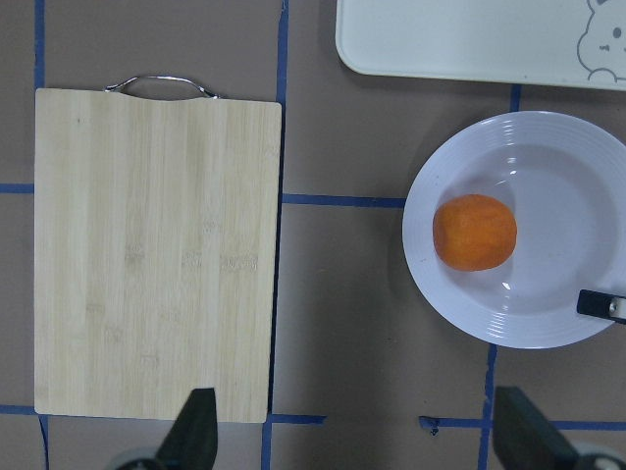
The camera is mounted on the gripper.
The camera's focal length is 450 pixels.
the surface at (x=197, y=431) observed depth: 5 inches
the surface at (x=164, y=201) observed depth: 18 inches
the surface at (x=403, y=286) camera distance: 19 inches
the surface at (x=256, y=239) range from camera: 18 inches
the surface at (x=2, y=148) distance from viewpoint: 18 inches
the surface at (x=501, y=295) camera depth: 19 inches
